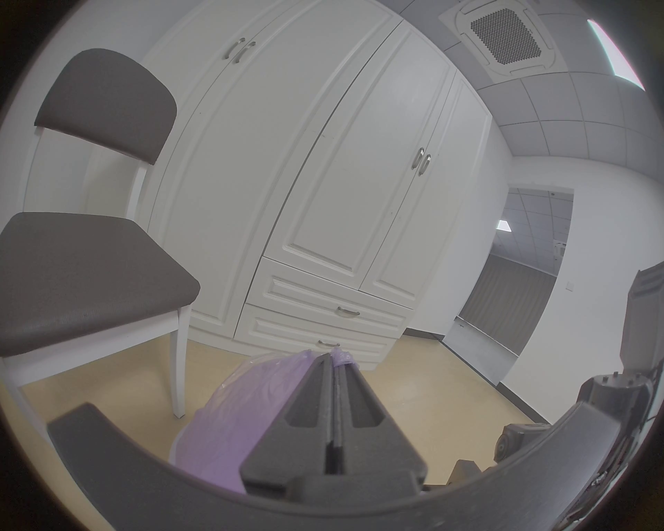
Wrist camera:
**Point (275,300) and point (408,305): which is further from the camera?
A. point (408,305)
B. point (275,300)**
A

**Point (365,175) and point (271,136): which is further from the camera?
A. point (271,136)
B. point (365,175)**
B

**Point (402,411) and point (375,119): which is further from the camera?
A. point (402,411)
B. point (375,119)**
A

